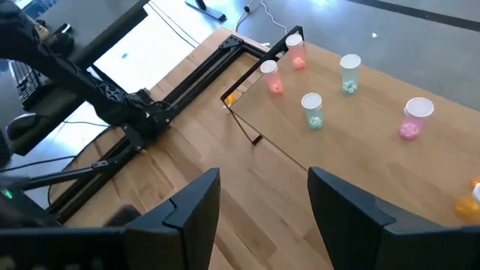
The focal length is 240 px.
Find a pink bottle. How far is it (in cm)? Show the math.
Location: (412, 118)
Endpoints: (404, 113), (423, 122)
Apparent span = √((423 − 404)² + (122 − 113)²) = 21 px
Real span ≈ 2.3 cm
Distance from the camera = focal length × real span / apparent span = 240 × 2.3 / 21 = 26.3 cm
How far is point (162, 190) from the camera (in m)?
0.59
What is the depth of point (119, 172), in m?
0.68
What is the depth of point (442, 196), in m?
0.28
